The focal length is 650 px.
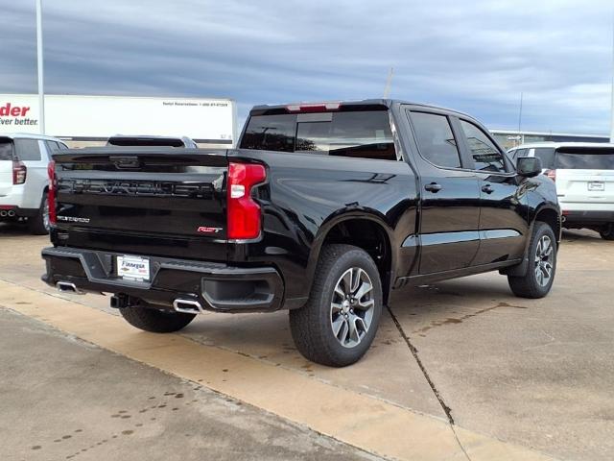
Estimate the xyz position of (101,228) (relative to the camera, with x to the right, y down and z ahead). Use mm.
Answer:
(-1370, -16, 4332)

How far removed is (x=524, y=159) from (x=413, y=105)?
1.66 metres

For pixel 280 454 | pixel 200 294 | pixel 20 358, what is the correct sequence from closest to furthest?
pixel 280 454 < pixel 200 294 < pixel 20 358

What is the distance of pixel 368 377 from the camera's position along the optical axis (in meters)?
4.27

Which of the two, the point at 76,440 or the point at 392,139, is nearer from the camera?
the point at 76,440

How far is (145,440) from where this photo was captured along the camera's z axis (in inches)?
131

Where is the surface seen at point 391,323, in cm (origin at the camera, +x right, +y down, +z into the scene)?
(75, 82, 577)

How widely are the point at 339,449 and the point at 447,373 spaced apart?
139 cm

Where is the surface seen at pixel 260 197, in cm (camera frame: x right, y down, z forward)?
(-27, -19, 378)

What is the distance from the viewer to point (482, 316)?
238 inches

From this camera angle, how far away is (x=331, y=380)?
4.21 meters

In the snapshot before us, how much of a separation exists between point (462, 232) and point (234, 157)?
2572 millimetres

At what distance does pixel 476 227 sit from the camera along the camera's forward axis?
5750 mm

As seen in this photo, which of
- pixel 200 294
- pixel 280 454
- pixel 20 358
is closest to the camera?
pixel 280 454

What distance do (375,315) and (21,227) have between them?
11.0 metres

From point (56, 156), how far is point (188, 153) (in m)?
1.32

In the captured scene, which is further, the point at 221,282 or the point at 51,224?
the point at 51,224

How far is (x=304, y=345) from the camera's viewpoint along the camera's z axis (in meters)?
4.30

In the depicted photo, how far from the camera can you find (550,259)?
6984 mm

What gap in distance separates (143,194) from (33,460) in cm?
164

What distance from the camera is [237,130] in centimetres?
3638

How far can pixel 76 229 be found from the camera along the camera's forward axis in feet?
14.8

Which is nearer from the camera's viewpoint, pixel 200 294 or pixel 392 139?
pixel 200 294
